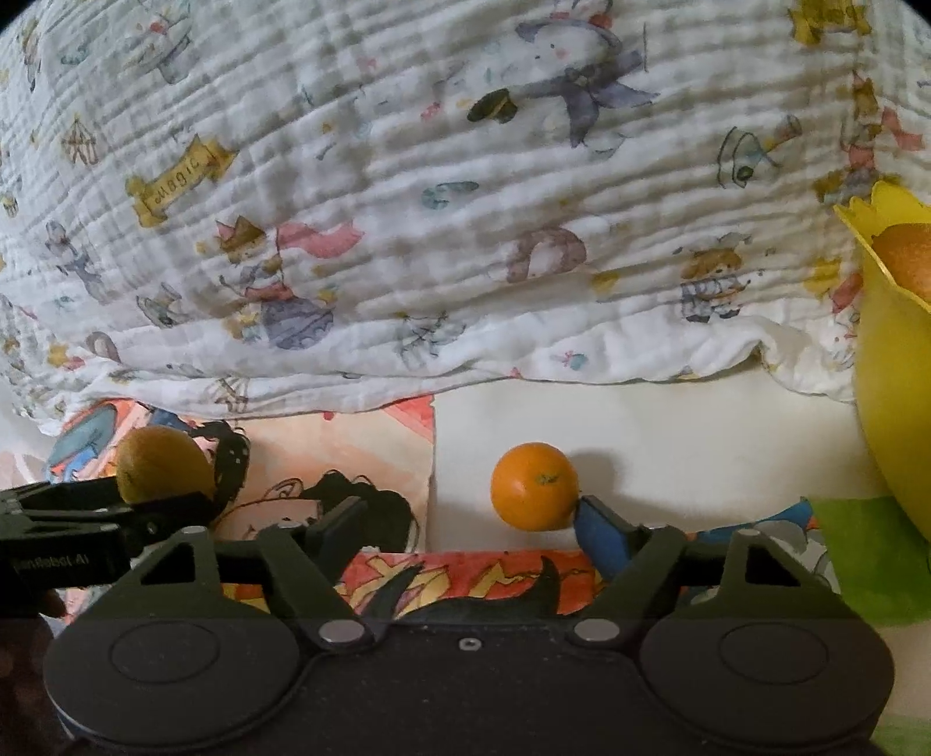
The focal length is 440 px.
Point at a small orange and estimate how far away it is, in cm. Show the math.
Pixel: (535, 481)
Edge pixels: (534, 442), (534, 531)
Size in the image = 531 - 442 = 89 px
Physical size ≈ 3.2 cm
Distance from the camera = focal length · physical size / size in the image = 440 · 3.2 / 89 = 15.8 cm
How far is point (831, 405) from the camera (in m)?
0.163
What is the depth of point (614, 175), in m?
0.151
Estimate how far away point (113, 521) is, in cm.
11.8
